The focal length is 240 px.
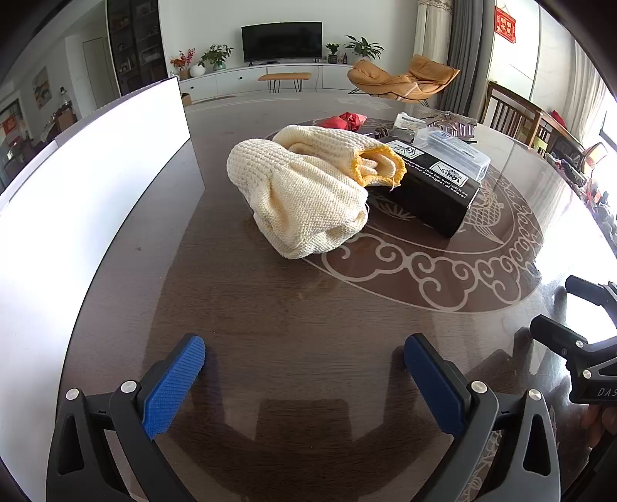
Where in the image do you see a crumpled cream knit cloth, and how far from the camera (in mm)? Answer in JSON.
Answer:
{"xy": [308, 193], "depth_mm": 116}

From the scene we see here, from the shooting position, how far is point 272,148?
14.1cm

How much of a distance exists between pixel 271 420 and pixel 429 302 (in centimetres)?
11.0

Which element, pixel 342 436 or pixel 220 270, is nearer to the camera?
pixel 342 436

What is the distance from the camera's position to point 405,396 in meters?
0.098

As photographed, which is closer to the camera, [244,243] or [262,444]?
[262,444]

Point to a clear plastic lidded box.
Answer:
[451,148]

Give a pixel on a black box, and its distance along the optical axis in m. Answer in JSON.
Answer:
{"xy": [432, 189], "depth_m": 0.146}

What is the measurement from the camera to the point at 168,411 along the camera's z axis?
6.7 cm

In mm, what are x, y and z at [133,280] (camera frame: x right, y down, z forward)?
(-121, 9, 140)

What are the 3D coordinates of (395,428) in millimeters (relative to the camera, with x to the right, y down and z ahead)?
(45, 77, 89)

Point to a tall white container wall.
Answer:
(77,185)

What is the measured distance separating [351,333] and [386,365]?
0.084 feet

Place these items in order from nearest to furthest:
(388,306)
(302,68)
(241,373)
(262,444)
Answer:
(262,444) → (241,373) → (388,306) → (302,68)

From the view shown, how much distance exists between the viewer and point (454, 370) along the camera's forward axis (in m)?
0.071

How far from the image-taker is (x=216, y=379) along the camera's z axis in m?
0.105

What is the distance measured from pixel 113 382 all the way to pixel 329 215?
0.522ft

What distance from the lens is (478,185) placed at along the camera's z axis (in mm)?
149

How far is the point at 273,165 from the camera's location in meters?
0.130

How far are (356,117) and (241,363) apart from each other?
11.66 inches

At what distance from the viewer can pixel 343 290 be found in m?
0.135
